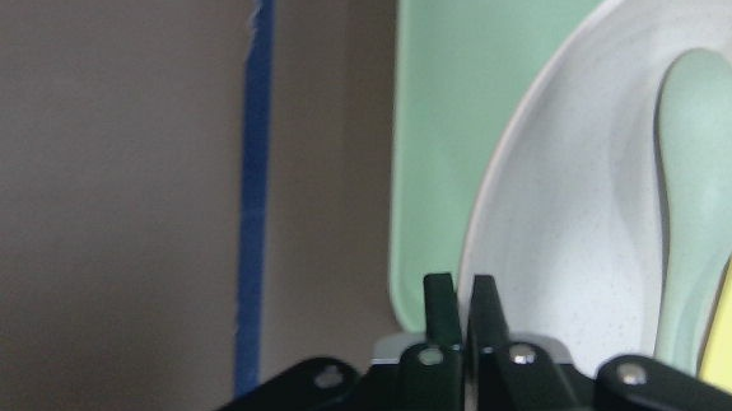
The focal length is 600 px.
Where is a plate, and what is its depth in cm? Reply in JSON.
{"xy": [567, 228], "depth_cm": 18.0}
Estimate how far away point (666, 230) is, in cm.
19.0
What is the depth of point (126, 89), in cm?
21.3
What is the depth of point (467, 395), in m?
0.13
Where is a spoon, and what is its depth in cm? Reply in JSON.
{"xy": [708, 126], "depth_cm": 17.6}
